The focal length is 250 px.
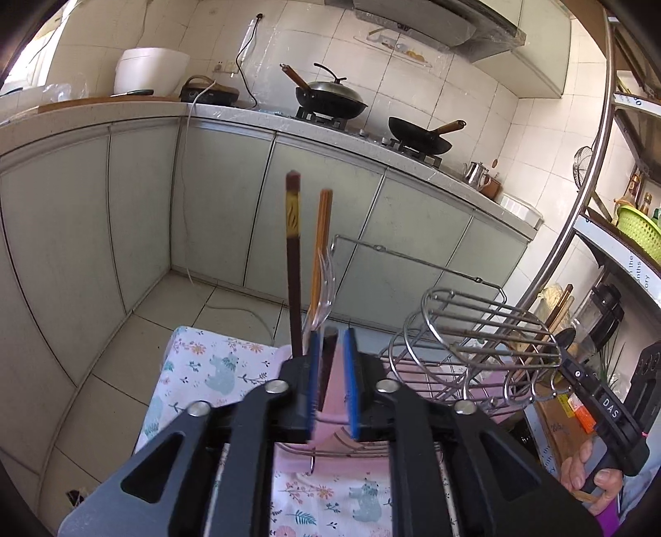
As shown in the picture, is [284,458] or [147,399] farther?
[147,399]

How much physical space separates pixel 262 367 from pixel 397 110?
135.3 cm

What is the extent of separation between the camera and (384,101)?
3.615 feet

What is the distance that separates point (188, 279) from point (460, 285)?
1236mm

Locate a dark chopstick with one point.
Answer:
[329,364]

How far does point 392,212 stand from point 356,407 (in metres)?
0.865

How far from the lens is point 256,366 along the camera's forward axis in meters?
0.317

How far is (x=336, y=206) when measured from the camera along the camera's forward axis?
86.8 cm

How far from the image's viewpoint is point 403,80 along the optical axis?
102.9cm

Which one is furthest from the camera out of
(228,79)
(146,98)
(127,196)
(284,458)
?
(228,79)

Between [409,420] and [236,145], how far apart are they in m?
0.902

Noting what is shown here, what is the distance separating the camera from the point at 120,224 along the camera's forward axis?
564 millimetres

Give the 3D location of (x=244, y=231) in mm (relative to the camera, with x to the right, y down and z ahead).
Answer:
(-328, -156, 923)

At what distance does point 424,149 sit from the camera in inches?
37.69

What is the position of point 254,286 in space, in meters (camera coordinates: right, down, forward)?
(-0.327, 0.056, 1.060)

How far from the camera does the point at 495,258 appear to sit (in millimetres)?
954

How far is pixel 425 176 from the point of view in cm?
78.8

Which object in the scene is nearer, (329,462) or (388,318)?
(329,462)
